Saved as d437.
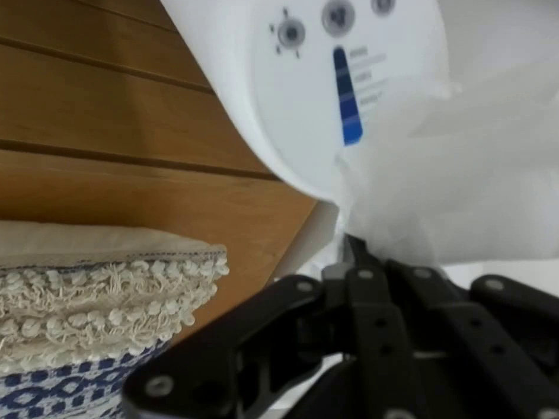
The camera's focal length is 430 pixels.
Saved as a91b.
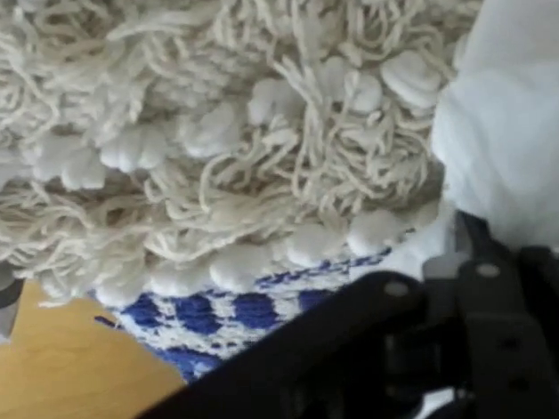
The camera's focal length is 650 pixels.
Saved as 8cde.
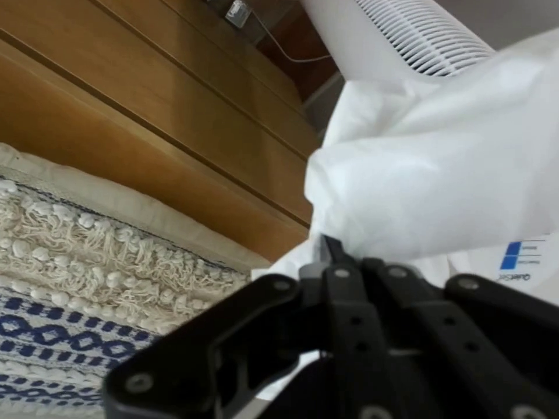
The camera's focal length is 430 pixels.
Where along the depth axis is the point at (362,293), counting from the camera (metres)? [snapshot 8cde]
about 0.117 meters
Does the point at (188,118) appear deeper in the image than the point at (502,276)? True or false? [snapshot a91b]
true
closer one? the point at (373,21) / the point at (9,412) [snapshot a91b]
the point at (373,21)
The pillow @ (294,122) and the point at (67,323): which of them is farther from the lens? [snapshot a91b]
the point at (67,323)
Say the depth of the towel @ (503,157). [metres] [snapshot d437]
about 0.164 meters
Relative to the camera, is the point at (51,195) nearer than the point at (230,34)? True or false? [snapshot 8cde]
true
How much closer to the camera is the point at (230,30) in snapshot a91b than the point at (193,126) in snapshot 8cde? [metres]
0.441 meters
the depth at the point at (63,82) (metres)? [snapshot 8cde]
about 0.432 meters
